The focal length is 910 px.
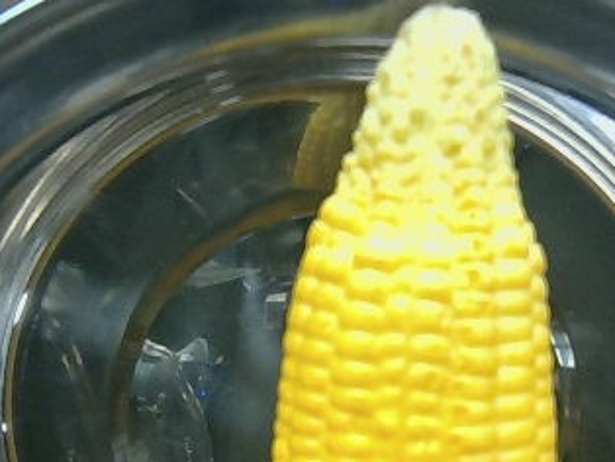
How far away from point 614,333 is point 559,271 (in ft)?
0.07

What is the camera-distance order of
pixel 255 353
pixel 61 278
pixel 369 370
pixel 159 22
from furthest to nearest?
pixel 255 353 > pixel 61 278 > pixel 159 22 > pixel 369 370

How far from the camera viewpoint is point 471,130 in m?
0.14

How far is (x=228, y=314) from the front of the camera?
0.26 metres

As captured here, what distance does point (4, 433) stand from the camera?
241 mm

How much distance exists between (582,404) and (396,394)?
140mm

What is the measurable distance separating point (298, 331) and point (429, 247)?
0.02m

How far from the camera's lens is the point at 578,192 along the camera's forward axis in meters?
0.23

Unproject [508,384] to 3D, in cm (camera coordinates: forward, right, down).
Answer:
(13.4, 3.0, 2.3)

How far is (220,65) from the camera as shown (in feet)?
0.54

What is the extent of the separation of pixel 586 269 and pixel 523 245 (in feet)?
0.37

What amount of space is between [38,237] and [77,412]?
0.189 feet

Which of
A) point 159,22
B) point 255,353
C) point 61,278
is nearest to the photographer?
point 159,22

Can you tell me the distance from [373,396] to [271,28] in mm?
67

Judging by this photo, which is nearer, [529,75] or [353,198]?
[353,198]

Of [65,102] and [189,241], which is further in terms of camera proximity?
[189,241]

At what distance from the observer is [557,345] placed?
252mm

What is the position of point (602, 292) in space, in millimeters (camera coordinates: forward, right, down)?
(239, 79, 16)

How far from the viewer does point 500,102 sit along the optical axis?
0.14 m

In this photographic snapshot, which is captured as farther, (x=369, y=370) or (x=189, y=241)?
(x=189, y=241)

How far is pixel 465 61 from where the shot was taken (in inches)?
5.39

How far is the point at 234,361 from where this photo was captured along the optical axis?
25.9 cm

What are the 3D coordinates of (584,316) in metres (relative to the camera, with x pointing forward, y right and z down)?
(0.245, 0.076, 0.023)
